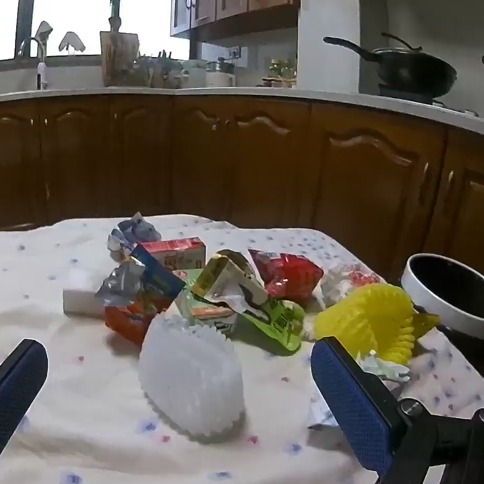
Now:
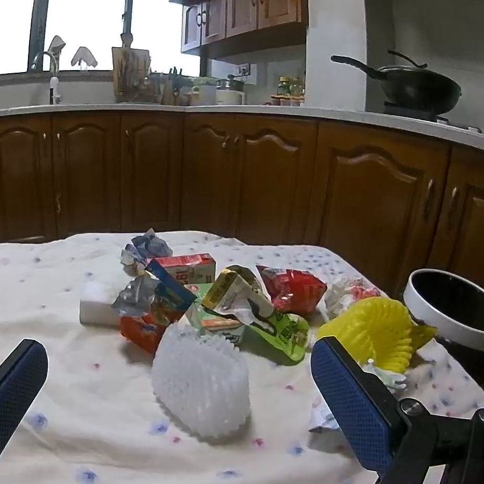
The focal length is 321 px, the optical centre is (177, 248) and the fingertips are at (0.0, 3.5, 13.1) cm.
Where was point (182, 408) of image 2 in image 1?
[171, 405]
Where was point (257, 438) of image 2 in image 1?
[251, 436]
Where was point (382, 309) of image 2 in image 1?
[382, 297]
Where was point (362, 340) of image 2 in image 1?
[363, 329]
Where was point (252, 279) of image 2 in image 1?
[244, 265]
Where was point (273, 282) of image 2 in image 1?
[266, 267]
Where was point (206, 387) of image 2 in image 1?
[195, 384]
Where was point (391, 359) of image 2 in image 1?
[392, 350]
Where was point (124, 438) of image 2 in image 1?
[110, 438]
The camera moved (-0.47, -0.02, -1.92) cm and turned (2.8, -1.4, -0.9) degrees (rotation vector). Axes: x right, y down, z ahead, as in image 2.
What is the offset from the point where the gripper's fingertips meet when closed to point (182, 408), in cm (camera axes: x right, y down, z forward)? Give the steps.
Match in image 1: (171, 405)
Lens distortion: too large to triangulate
Depth by eye ≈ 22.0 cm
Right of the camera ≈ 0.4 cm
Down from the camera ≈ 12.0 cm
From the fingertips = (right, down, depth) - fingertips = (0.4, 12.0, 22.0) - (0.0, 3.5, 13.1) = (0.4, 8.5, 8.9) cm
Between the fingers? no
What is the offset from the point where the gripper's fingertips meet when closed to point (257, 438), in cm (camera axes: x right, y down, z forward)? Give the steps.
Match in image 1: (251, 436)
Lens distortion: too large to triangulate
Depth by eye ≈ 20.9 cm
Right of the camera ≈ 6.1 cm
Down from the camera ≈ 14.5 cm
From the fingertips = (right, down, depth) - fingertips = (6.1, 14.5, 20.9) - (0.0, 3.5, 13.1) = (6.1, 11.0, 7.8) cm
Between the fingers? no
